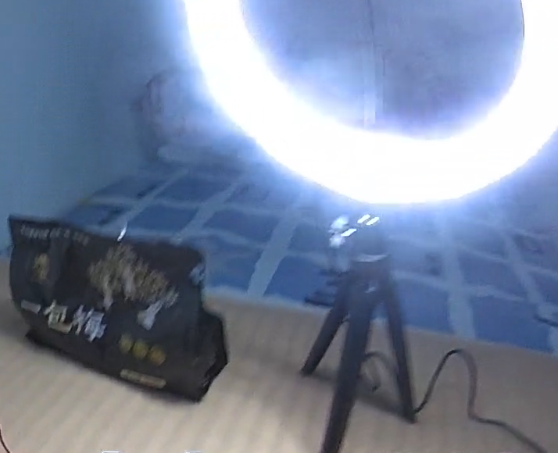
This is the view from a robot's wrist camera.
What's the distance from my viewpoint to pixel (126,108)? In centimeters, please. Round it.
112 cm.
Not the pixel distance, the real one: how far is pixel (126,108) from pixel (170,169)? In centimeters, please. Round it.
19 cm.
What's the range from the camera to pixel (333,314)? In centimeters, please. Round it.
41 cm.
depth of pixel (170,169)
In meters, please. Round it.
1.15 m.
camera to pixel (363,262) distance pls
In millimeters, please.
348 mm.
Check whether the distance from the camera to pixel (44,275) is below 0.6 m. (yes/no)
Yes.
